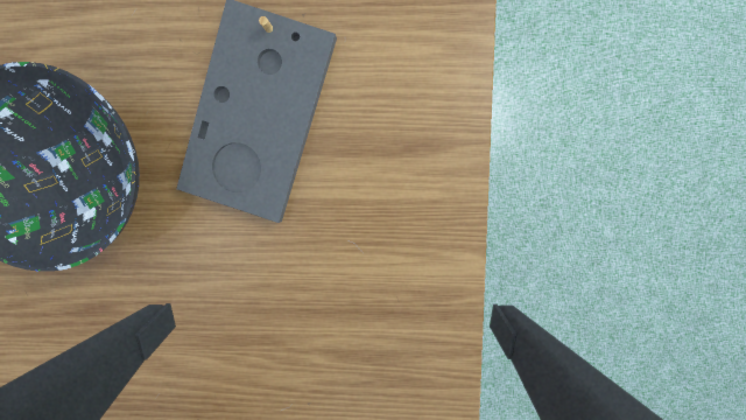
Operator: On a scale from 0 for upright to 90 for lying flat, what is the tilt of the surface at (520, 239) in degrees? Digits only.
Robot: 90
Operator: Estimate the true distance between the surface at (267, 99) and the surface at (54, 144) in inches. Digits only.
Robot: 9
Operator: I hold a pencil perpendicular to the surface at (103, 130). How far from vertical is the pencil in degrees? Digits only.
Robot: 35
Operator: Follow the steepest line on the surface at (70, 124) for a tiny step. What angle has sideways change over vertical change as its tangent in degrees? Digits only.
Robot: 55
